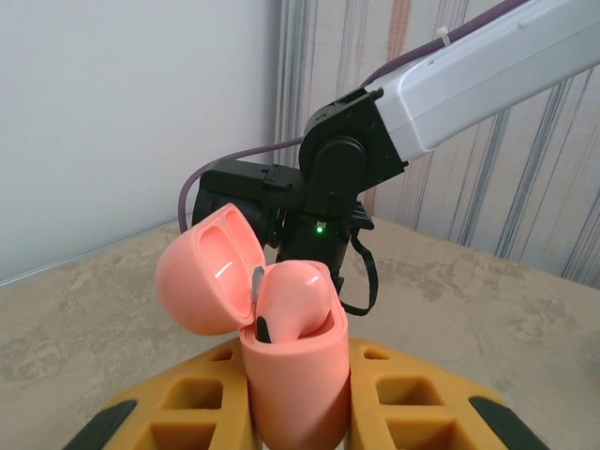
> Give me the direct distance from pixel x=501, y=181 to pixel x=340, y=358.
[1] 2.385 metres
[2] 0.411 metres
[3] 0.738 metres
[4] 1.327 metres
3
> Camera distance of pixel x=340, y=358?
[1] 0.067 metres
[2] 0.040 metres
1
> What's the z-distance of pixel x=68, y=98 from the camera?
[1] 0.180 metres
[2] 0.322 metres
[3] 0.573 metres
3
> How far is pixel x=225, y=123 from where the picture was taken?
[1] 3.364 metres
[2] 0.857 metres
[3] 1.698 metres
2
